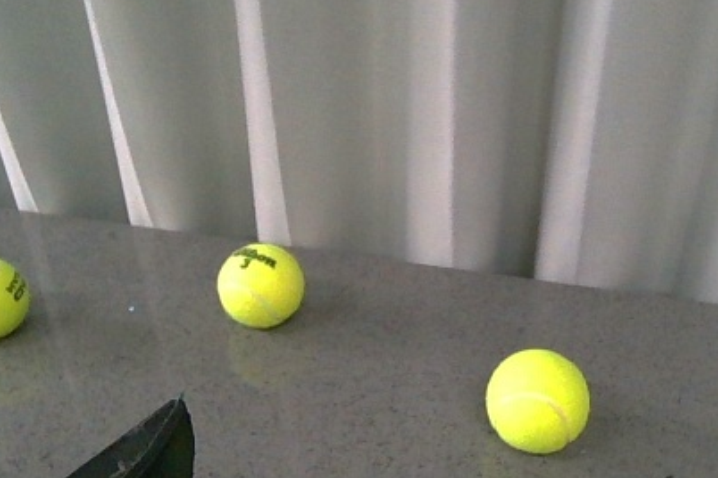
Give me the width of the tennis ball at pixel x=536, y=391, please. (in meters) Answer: about 0.065 metres
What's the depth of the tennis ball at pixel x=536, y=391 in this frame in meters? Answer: about 0.446 metres
